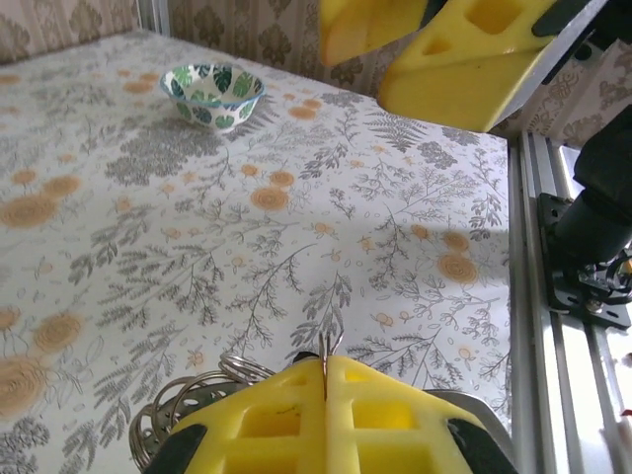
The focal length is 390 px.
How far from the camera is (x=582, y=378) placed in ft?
0.993

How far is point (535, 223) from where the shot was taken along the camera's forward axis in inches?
17.77

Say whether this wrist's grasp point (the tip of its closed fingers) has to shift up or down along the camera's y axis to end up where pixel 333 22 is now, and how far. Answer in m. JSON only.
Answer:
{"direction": "up", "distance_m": 0.091}

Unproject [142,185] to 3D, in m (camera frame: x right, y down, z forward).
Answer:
(-0.180, -0.054, 0.391)

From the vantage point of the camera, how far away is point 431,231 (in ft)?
1.344

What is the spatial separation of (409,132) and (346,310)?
35.9 cm

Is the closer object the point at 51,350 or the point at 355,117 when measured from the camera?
the point at 51,350

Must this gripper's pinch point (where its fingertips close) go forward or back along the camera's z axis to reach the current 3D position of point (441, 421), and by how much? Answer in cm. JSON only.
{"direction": "back", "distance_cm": 3.0}

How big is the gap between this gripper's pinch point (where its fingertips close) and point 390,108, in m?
0.072

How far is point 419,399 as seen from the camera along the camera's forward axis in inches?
2.77

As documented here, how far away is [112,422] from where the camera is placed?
0.227 meters

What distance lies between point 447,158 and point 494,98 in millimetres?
460

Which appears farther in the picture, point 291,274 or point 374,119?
point 374,119

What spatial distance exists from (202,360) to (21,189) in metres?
0.258

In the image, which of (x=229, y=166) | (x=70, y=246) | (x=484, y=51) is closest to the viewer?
(x=484, y=51)

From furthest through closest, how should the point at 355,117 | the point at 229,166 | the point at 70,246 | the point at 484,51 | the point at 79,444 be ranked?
the point at 355,117 > the point at 229,166 > the point at 70,246 > the point at 79,444 > the point at 484,51

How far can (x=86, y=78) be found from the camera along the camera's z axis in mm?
544

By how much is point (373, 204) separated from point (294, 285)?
0.499ft

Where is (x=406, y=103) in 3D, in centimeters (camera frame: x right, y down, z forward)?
(2.3, -3.6, 10.2)

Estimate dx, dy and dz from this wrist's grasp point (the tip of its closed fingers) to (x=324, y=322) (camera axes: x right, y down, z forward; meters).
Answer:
(0.002, 0.033, 0.210)

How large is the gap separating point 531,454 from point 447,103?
0.844ft

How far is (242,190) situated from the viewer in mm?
412

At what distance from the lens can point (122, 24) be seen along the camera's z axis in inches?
27.90

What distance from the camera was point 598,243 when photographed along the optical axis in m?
0.371

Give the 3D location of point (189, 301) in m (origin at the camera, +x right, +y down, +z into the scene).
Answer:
(-0.101, 0.050, 0.298)

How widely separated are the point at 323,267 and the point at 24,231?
0.257m

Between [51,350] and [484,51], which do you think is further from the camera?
[51,350]
